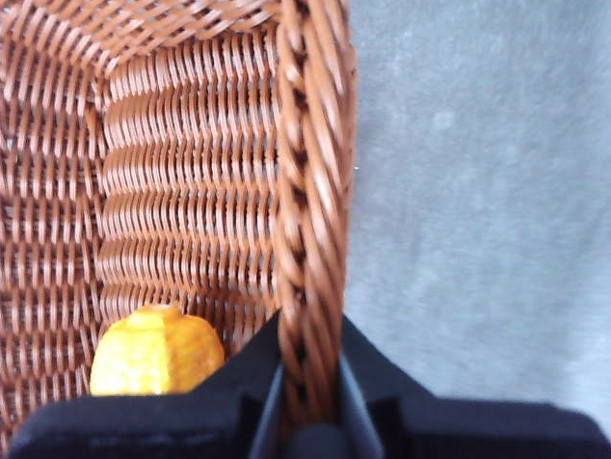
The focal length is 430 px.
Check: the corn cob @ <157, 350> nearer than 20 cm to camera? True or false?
true

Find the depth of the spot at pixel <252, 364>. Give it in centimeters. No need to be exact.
Looks like 9 cm.

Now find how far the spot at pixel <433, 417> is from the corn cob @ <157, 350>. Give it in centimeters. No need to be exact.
They're about 12 cm apart.

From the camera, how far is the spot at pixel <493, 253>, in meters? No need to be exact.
Looks like 0.22 m.

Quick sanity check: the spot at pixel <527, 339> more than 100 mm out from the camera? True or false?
true

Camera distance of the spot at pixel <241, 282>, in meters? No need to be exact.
About 0.18 m from the camera.

